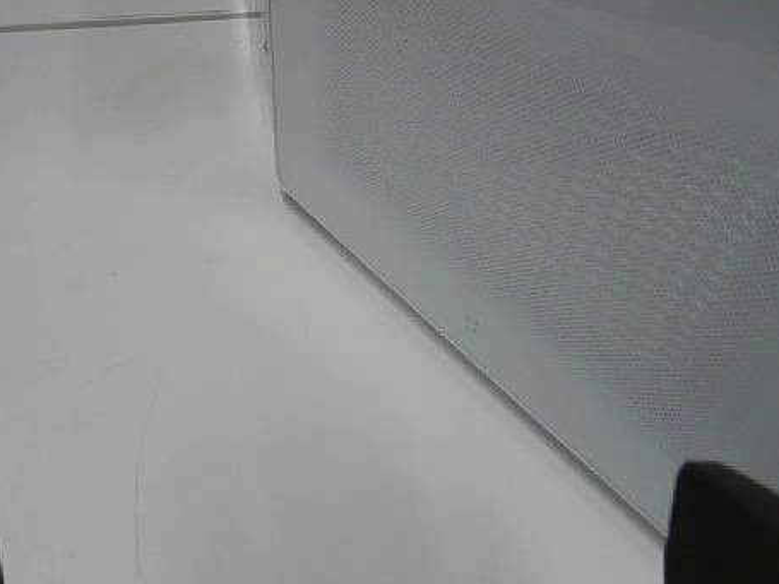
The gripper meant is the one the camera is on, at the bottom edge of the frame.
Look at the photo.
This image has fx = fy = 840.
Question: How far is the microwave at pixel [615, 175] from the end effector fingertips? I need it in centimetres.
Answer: 23.2 cm

